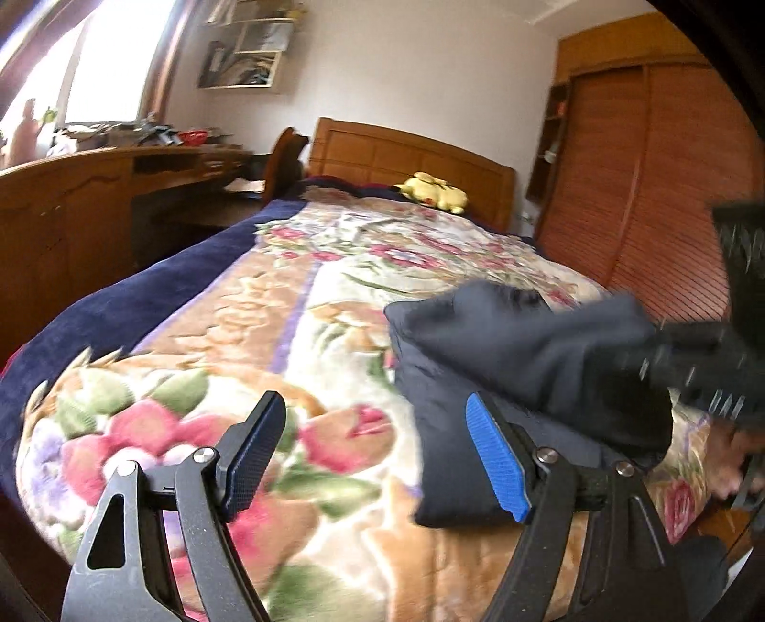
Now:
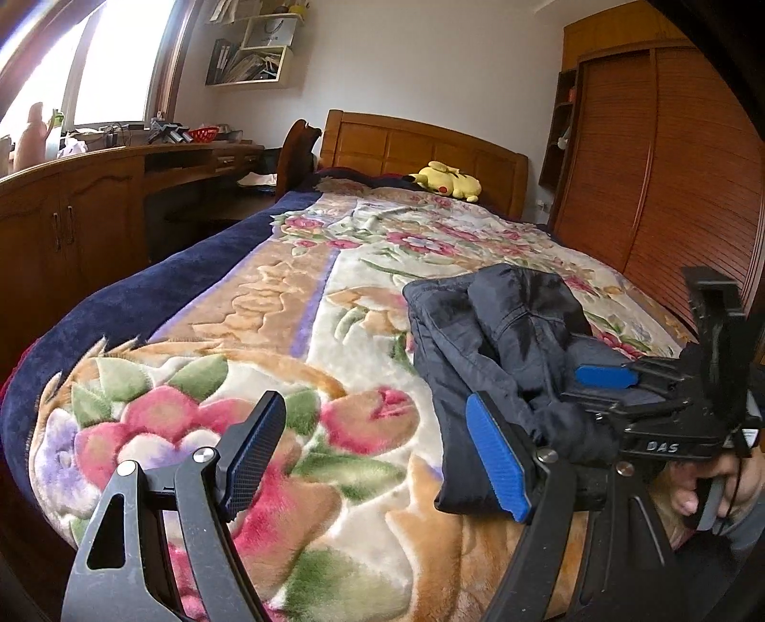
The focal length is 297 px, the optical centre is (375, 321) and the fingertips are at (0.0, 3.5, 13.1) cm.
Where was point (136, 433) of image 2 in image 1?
[121, 446]
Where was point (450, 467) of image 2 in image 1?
[429, 483]
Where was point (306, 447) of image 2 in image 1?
[285, 464]
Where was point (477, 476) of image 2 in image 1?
[456, 490]
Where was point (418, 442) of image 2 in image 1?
[394, 461]
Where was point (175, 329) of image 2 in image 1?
[157, 342]
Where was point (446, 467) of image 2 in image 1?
[425, 483]
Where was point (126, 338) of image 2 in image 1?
[110, 349]
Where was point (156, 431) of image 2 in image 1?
[140, 445]
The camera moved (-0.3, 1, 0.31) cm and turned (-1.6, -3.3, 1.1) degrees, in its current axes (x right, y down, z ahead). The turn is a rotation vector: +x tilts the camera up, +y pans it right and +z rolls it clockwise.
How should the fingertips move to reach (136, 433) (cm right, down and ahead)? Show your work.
Same point in image 1: (121, 446)
Lens distortion: too large to triangulate
Estimated depth ≈ 14.8 cm
Right of the camera ≈ -16.9 cm
Down from the camera ≈ 7.9 cm
Offset = (right, down, depth) - fingertips = (-16.9, 7.9, 14.8) - (0.0, 3.5, 13.1) = (-16.9, 4.4, 1.7) cm
Between the fingers? no
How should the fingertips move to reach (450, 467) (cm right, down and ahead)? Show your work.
Same point in image 1: (429, 483)
Lens distortion: too large to triangulate
Estimated depth ≈ 14.5 cm
Right of the camera ≈ 4.1 cm
Down from the camera ≈ 8.0 cm
Offset = (right, down, depth) - fingertips = (4.1, 8.0, 14.5) - (0.0, 3.5, 13.1) = (4.1, 4.5, 1.4) cm
Between the fingers? no
